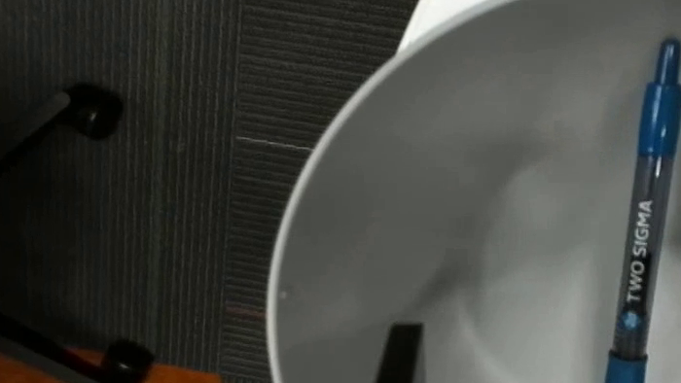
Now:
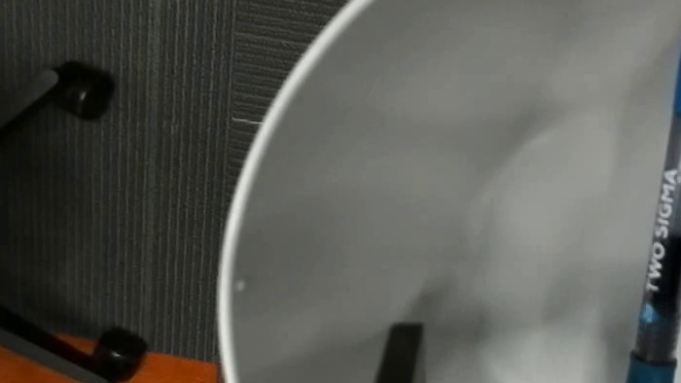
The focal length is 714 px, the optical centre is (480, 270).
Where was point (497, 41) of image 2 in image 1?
[491, 93]
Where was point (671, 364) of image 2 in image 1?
[643, 358]
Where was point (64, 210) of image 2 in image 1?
[73, 226]
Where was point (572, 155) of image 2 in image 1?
[555, 181]
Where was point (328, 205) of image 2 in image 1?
[355, 226]
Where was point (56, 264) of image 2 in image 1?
[65, 279]
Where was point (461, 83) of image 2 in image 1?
[462, 126]
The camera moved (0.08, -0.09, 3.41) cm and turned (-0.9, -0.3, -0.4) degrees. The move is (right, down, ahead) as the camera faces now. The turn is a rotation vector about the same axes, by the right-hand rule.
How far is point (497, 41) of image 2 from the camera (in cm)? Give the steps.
Match in image 1: (491, 93)
Lens distortion: small
Corrected for the turn = (491, 93) rotated by (0.9, 0.3, 0.4) degrees = (496, 81)
Disparity in y = 81 - 41 = 40 px
Pixels from centre = 81 - 270 = -189 px
Depth = (focal length * move down - pixels from centre * move ahead) / disparity = (714 * (-0.09) - (-189) * 3.41) / 40 = (-64.26 - (-644.49)) / 40 = 580.23 / 40 = 14.5 cm
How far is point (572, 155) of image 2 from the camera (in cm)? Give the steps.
Match in image 1: (555, 181)
Lens distortion: small
Corrected for the turn = (555, 181) rotated by (0.9, 0.3, 0.4) degrees = (560, 170)
Disparity in y = 170 - 155 = 15 px
Pixels from centre = 170 - 270 = -100 px
Depth = (focal length * move down - pixels from centre * move ahead) / disparity = (714 * (-0.09) - (-100) * 3.41) / 15 = (-64.26 - (-341)) / 15 = 276.74 / 15 = 18.4 cm
